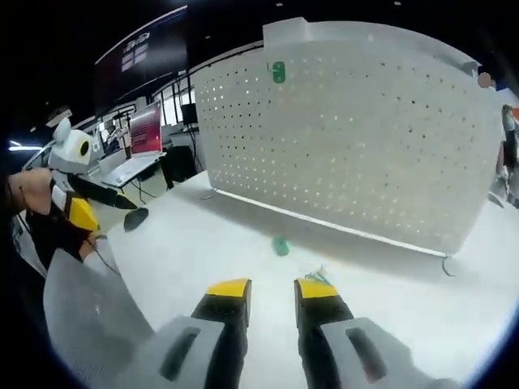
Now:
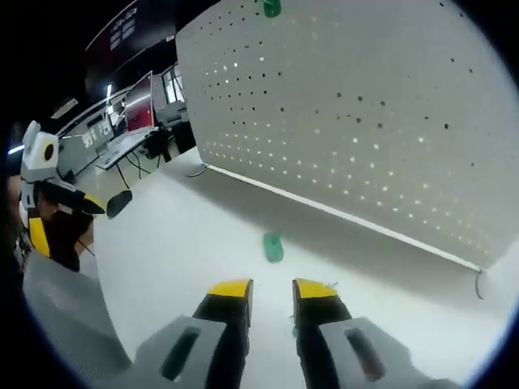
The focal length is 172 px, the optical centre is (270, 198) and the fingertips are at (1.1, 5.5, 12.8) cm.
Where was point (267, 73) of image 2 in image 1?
[272, 122]
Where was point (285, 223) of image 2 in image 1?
[288, 231]
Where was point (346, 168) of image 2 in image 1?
[333, 192]
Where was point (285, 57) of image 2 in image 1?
[287, 111]
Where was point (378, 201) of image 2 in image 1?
[359, 212]
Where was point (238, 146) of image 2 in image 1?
[247, 176]
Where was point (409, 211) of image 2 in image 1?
[385, 218]
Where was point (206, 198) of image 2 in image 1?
[221, 216]
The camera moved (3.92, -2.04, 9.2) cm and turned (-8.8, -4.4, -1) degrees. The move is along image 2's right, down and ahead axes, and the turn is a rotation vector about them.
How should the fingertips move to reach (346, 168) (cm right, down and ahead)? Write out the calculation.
In image 1: (333, 192)
Lens distortion: small
Corrected for the turn = (333, 192) rotated by (8.8, 4.4, 1) degrees = (350, 166)
Parallax in x = 350 − 346 = 4 px, too small to triangulate
Depth by eye ≈ 20.6 cm
Right of the camera ≈ 9.9 cm
Down from the camera ≈ -3.9 cm
Offset = (right, down, depth) − fingertips = (9.9, -3.9, 20.6) − (1.1, 5.5, 12.8) = (8.8, -9.4, 7.8) cm
Between the fingers? no
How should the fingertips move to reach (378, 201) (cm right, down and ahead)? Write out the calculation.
In image 1: (359, 212)
Lens distortion: too large to triangulate
Depth by eye ≈ 20.0 cm
Right of the camera ≈ 14.6 cm
Down from the camera ≈ 0.3 cm
Offset = (right, down, depth) − fingertips = (14.6, 0.3, 20.0) − (1.1, 5.5, 12.8) = (13.5, -5.2, 7.2) cm
Between the fingers? no
